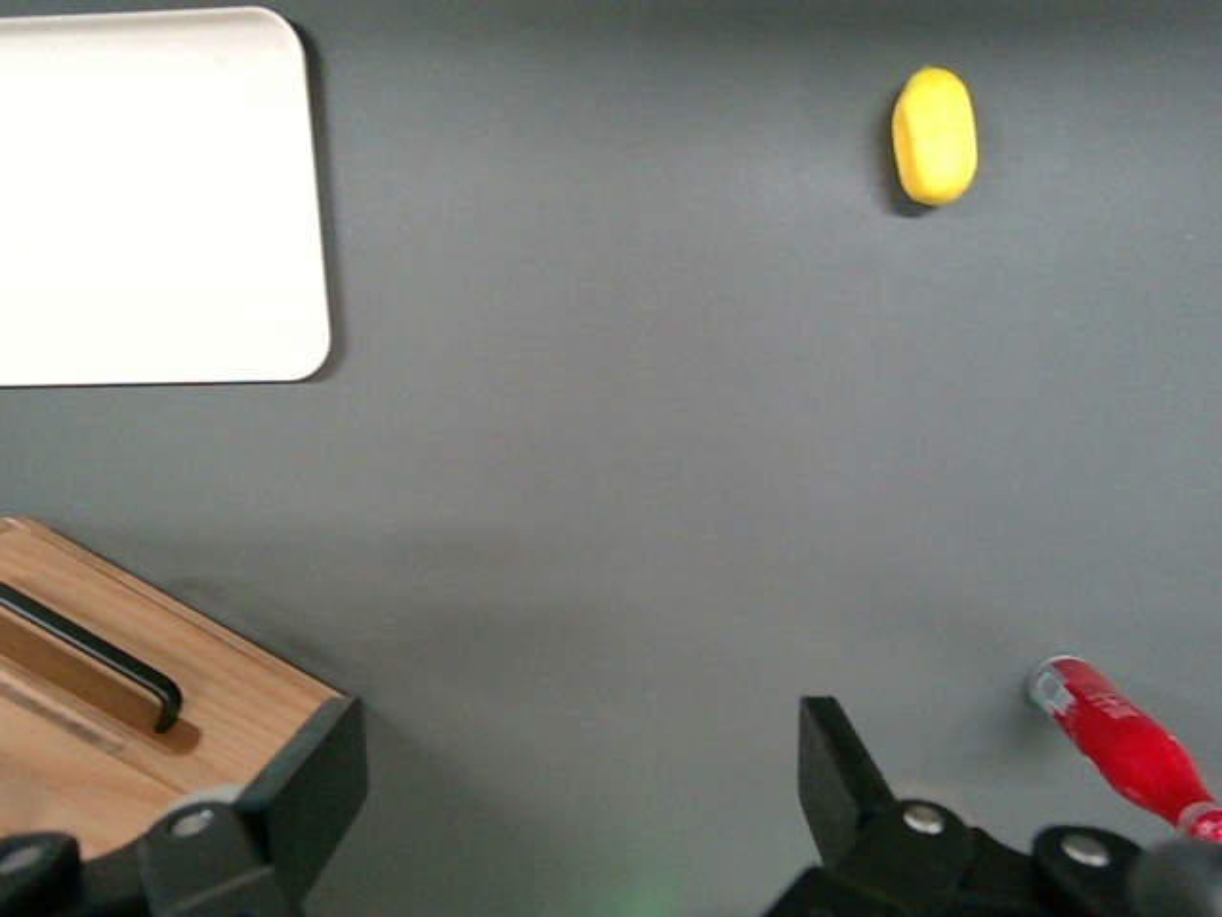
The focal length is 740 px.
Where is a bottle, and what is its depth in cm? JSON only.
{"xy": [1135, 753], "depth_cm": 46.6}
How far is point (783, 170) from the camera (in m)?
0.53
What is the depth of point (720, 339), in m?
0.55
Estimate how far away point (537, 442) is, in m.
0.57
